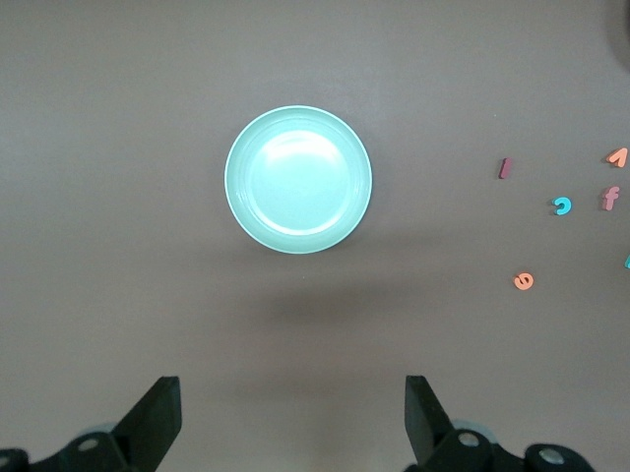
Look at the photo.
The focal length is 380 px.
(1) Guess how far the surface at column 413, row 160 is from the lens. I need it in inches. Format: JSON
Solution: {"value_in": 20.8}
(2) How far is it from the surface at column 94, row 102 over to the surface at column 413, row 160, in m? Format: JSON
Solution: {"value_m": 0.447}
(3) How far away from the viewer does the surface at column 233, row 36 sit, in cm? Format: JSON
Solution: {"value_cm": 50.1}
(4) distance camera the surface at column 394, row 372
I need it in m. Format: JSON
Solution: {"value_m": 0.587}
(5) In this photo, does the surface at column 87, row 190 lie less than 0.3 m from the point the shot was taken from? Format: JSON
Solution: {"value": false}
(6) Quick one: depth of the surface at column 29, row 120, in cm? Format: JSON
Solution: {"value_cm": 52.5}
